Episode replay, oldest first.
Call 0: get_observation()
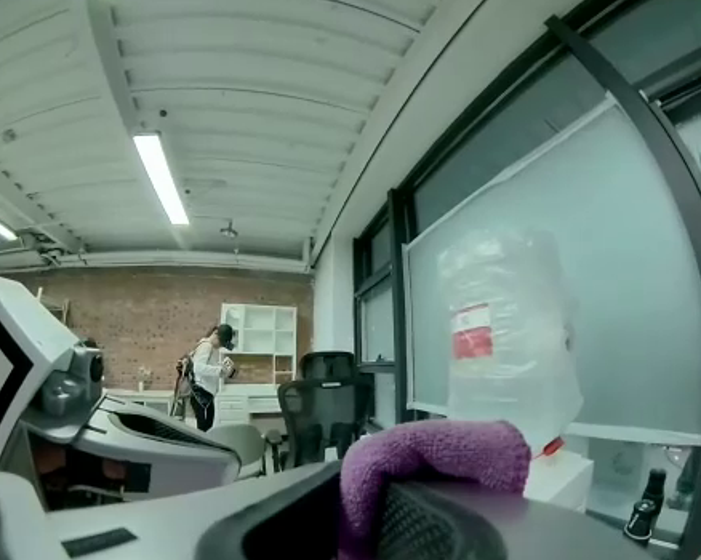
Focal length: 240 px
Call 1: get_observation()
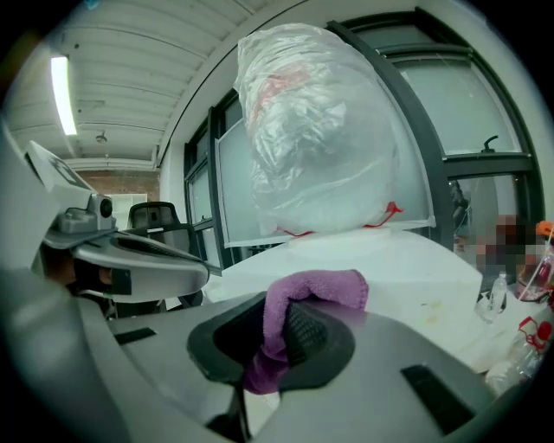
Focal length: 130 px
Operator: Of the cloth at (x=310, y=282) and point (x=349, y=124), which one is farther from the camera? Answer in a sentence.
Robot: I'd go with point (x=349, y=124).
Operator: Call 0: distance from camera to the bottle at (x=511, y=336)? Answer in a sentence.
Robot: The depth is 1.2 ft.
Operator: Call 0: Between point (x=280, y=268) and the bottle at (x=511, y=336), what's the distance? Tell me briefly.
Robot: Around 11.3 ft, point to point.
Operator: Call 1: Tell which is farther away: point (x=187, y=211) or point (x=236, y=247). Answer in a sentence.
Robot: Point (x=187, y=211) is the farther one.
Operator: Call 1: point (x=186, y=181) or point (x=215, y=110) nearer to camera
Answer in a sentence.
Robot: The closer one is point (x=215, y=110).
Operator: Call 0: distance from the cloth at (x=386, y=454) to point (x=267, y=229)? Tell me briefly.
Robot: About 11.2 ft.
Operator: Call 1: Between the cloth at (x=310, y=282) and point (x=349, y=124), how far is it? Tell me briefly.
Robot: Roughly 0.5 ft.
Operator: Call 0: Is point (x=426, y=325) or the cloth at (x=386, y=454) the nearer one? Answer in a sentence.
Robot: It looks like the cloth at (x=386, y=454) is nearer.
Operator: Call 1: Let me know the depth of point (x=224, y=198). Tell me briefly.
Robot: 4.3 ft, roughly.
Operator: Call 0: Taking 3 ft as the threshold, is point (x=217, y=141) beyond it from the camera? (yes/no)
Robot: Yes.
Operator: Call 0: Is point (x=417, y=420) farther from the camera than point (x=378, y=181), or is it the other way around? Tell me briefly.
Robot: point (x=378, y=181)
